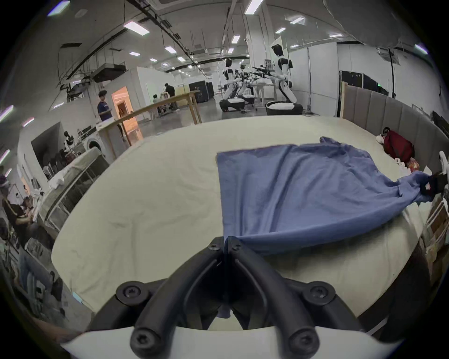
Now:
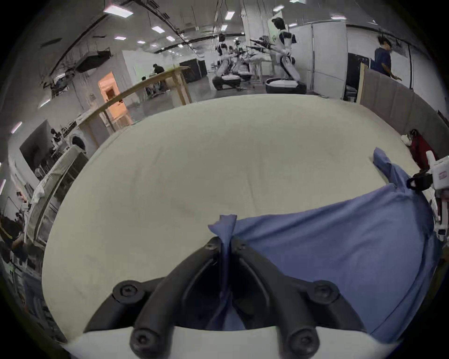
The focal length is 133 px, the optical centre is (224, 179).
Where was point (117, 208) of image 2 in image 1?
[162, 175]
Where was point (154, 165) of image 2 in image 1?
[186, 156]
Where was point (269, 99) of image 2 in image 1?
[262, 120]
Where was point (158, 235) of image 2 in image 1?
[193, 181]
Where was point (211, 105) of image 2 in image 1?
[220, 124]
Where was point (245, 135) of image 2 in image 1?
[242, 141]
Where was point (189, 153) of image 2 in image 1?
[208, 150]
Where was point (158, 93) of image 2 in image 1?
[168, 112]
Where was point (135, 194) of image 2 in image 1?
[175, 168]
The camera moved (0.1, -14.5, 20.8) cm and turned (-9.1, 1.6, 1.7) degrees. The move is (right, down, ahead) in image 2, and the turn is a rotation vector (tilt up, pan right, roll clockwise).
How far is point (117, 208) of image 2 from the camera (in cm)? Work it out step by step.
Same point in image 1: (162, 175)
Lens distortion: too large to triangulate
Depth ~ 23.7 cm
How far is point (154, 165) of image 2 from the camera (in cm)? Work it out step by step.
Same point in image 1: (186, 156)
Lens distortion: too large to triangulate
Depth ~ 31.7 cm
